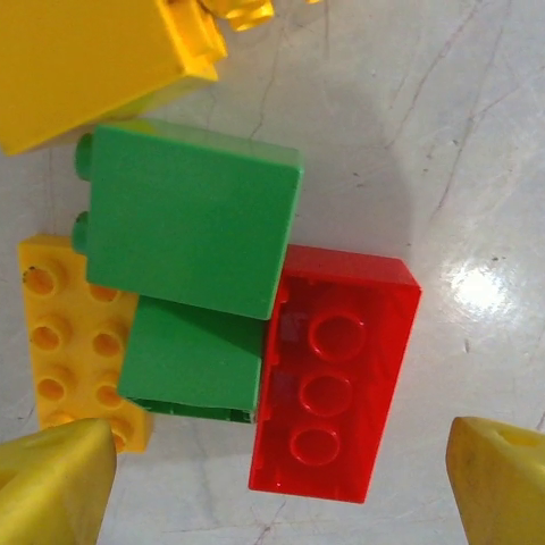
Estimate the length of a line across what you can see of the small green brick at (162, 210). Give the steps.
Real span: about 3.8 cm
Edges: (91, 195), (289, 237)
Span in the image = sqrt((289 - 91)^2 + (237 - 195)^2) = 202 px
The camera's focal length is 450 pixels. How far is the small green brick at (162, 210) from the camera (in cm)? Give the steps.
Distance = focal length * real span / span in the image = 450 * 3.8 / 202 = 8.5 cm
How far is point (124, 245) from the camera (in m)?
0.086
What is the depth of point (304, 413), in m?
0.111
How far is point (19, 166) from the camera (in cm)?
11.3
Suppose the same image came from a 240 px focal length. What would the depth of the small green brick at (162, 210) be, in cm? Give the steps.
Distance = focal length * real span / span in the image = 240 * 3.8 / 202 = 4.5 cm
